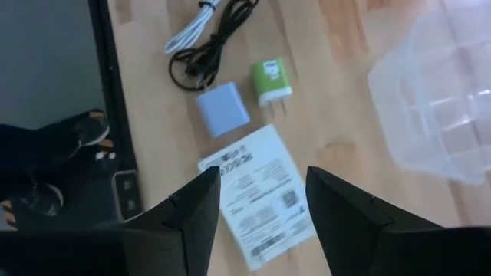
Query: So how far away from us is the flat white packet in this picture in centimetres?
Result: 23.3 cm
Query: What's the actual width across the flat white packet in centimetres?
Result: 8.0 cm
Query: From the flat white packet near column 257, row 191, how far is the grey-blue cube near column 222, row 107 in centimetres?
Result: 8.5 cm
